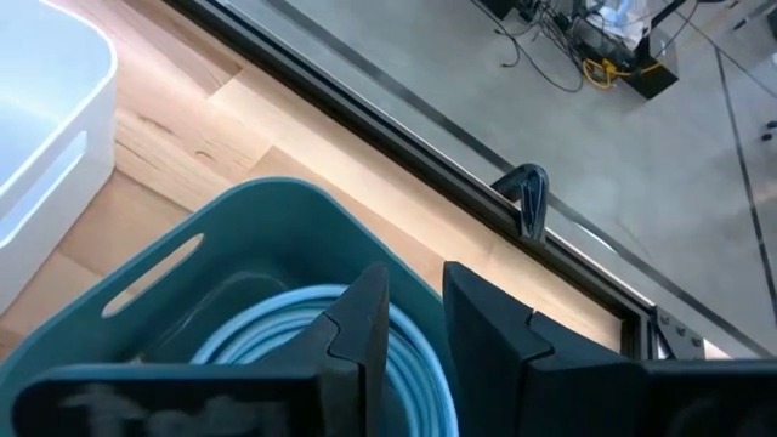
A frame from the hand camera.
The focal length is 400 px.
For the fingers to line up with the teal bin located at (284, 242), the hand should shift 2.6 in to the left.
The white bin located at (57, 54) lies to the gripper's left.
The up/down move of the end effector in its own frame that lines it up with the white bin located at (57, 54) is 2.5 in up.
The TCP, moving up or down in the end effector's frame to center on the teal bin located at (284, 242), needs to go 1.3 in down.
